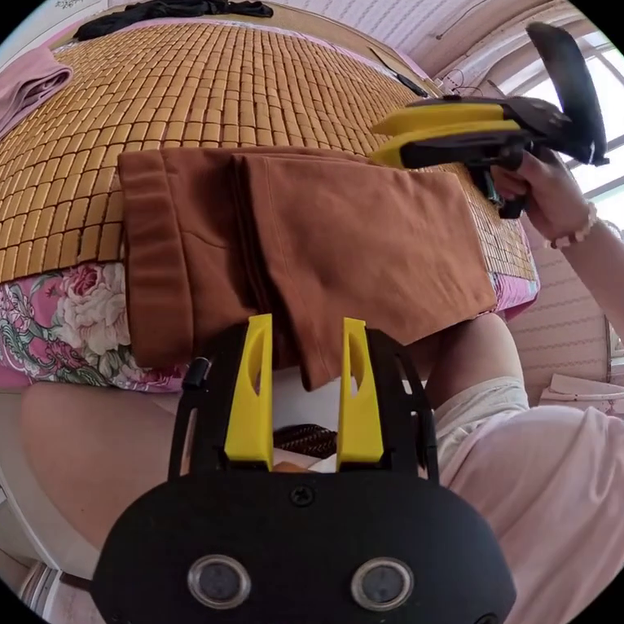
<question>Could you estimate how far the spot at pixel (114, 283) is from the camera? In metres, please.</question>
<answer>0.134 m or so.</answer>
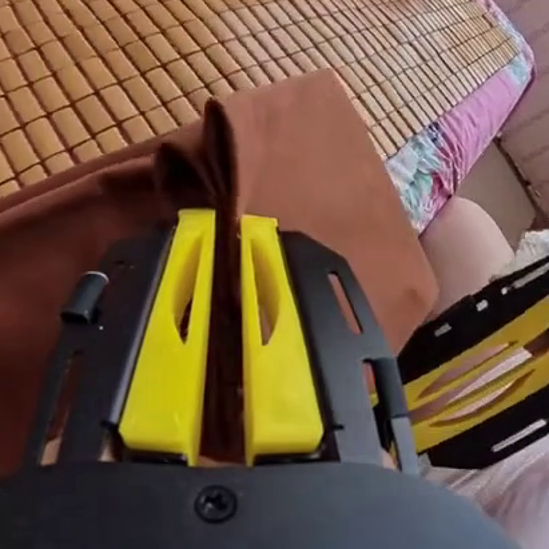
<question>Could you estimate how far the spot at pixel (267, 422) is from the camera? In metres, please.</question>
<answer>0.069 m or so.</answer>
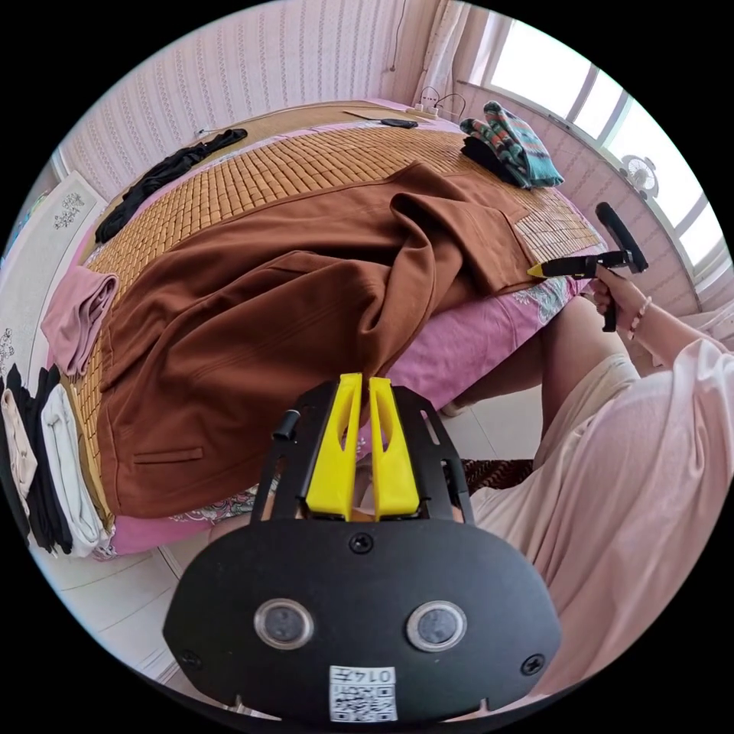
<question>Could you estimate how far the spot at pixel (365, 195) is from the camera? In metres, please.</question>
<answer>0.277 m or so.</answer>
